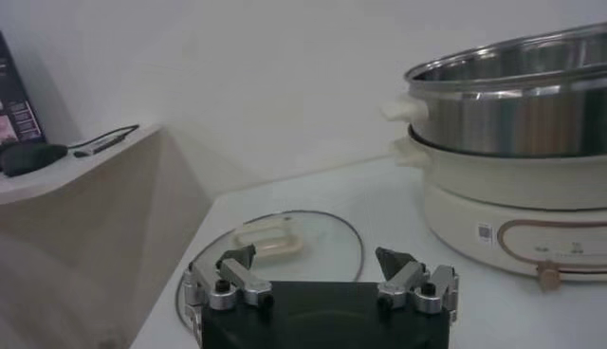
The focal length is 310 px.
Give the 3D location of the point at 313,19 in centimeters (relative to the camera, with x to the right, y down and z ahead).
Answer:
(1.8, -31.4, 62.5)

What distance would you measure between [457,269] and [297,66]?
19.40 inches

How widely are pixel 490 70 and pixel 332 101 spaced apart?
12.43 inches

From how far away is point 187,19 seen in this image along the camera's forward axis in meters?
0.64

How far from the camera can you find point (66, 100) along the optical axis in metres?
0.71

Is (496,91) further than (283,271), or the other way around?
(283,271)

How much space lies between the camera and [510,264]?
335 millimetres

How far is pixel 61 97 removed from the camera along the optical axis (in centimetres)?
71.2

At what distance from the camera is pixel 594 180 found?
26.2 centimetres

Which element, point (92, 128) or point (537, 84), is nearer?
point (537, 84)

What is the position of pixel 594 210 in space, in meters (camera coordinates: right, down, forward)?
(0.259, 0.031, 0.276)

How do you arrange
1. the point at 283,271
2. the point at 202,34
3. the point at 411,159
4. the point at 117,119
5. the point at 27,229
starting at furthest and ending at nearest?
the point at 27,229 → the point at 117,119 → the point at 202,34 → the point at 283,271 → the point at 411,159

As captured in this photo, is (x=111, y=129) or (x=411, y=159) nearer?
(x=411, y=159)

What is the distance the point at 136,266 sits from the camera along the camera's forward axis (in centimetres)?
89.6

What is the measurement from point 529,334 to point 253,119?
60.4 centimetres

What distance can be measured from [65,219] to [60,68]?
399mm

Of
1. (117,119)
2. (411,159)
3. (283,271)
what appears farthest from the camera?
(117,119)

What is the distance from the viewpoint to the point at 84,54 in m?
0.67

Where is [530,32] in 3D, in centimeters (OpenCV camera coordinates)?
(45.1, -28.5, 61.6)

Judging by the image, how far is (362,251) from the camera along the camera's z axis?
449 millimetres

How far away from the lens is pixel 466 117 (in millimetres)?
296

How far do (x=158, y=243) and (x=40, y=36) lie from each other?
1.799 feet

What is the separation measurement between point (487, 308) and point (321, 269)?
20.2 centimetres
